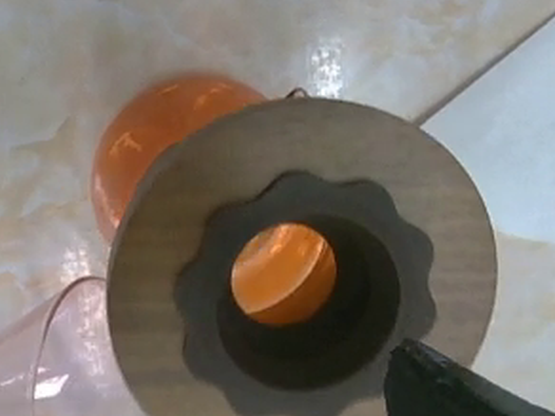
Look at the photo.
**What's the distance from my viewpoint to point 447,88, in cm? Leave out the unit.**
34.0

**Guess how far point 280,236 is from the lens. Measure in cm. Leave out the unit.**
20.7

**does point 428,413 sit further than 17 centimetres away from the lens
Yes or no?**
No.

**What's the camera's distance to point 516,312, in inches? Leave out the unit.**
14.8

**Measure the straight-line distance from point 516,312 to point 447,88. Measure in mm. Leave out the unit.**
116

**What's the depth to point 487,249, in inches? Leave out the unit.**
7.8

